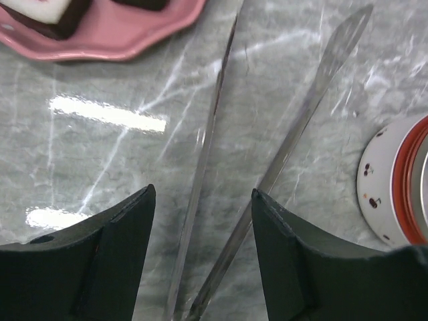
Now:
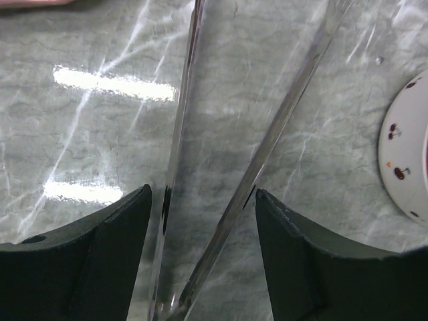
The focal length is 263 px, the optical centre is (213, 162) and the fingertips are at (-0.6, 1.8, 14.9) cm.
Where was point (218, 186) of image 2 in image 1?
[228, 208]
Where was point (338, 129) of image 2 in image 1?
[324, 166]
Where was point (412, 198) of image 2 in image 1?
[383, 223]
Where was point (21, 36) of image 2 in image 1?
[79, 80]
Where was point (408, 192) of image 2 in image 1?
[381, 218]
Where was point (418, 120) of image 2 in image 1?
[385, 161]
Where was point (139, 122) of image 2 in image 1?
[167, 152]
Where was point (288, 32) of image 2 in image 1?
[287, 89]
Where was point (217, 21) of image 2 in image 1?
[232, 78]
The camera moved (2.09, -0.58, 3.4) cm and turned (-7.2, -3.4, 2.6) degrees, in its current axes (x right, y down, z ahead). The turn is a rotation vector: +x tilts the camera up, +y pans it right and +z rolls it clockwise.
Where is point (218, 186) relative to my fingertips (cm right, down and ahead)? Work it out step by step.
Same point in image 1: (228, 208)
Lens distortion: small
Without the rotation = (228, 208) rotated by (7.2, 3.4, -2.6) degrees = (245, 174)
Parallax in x = 245 - 218 = 27 px
Pixels from centre = 245 - 213 = 32 px
Depth = (focal length · move right - pixels from centre · move ahead) / parallax = (263 · 2.09 - 32 · 3.4) / 27 = (549.67 - 108.8) / 27 = 440.87 / 27 = 16.3 cm
Right of the camera = (x - centre x) · depth / focal length = (218 - 213) · 16.3 / 263 = 0.3 cm
Down from the camera = (y - centre y) · depth / focal length = (186 - 162) · 16.3 / 263 = 1.5 cm
Offset = (right, down, depth) - fingertips = (0.3, 1.5, 16.3) - (-0.6, 1.8, 14.9) = (0.9, -0.3, 1.4) cm
Would closing now pinch that exact spot? maybe
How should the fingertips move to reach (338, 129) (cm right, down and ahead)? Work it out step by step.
Same point in image 1: (324, 166)
Lens distortion: small
Without the rotation = (324, 166) rotated by (7.2, 3.4, -2.6) degrees = (343, 127)
Parallax in x = 343 - 338 = 5 px, too small to triangulate
Estimated depth ≈ 17.1 cm
Right of the camera = (x - centre x) · depth / focal length = (338 - 213) · 17.1 / 263 = 8.1 cm
Down from the camera = (y - centre y) · depth / focal length = (129 - 162) · 17.1 / 263 = -2.1 cm
Offset = (right, down, depth) - fingertips = (8.1, -2.1, 17.1) - (-0.6, 1.8, 14.9) = (8.7, -3.9, 2.2) cm
Would closing now pinch that exact spot? no
